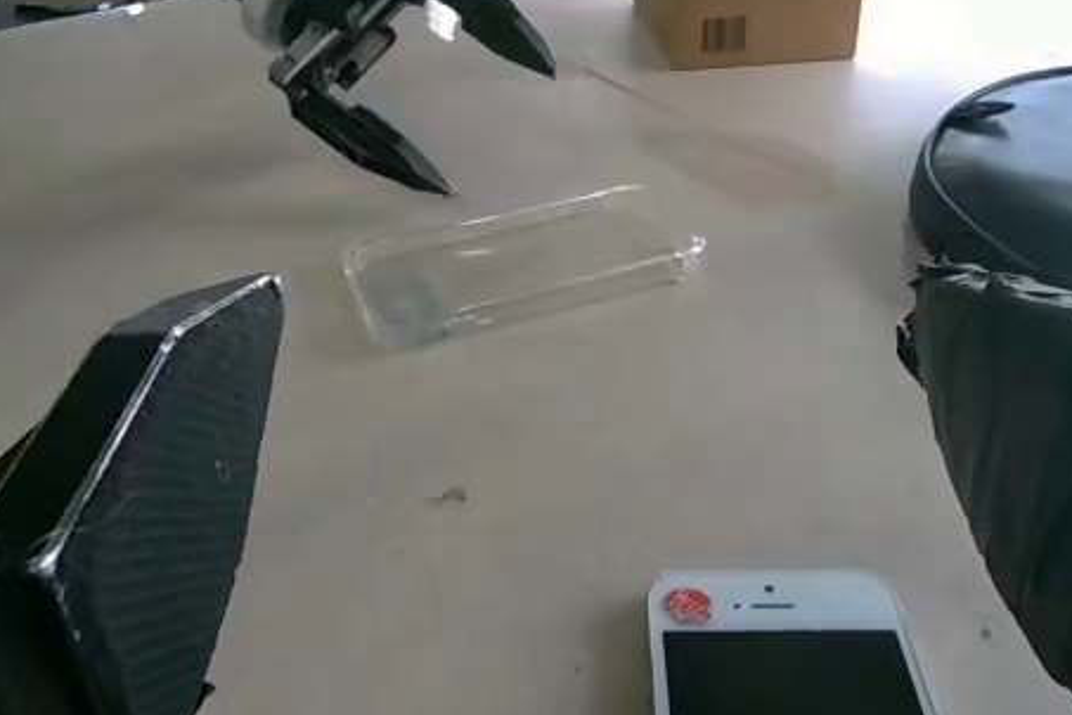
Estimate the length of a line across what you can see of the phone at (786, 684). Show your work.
Actual span ≈ 5.8 cm
Edge pixels: (651, 684), (924, 684)
Span in the image = 924 - 651 = 273 px
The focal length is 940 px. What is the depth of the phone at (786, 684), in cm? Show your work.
Depth = focal length × actual span / span in the image = 940 × 5.8 / 273 = 20.0 cm
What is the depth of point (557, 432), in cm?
27.7
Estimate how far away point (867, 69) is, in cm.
50.0
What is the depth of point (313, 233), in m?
0.384
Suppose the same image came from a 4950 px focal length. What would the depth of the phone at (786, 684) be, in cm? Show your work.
Depth = focal length × actual span / span in the image = 4950 × 5.8 / 273 = 105.2 cm
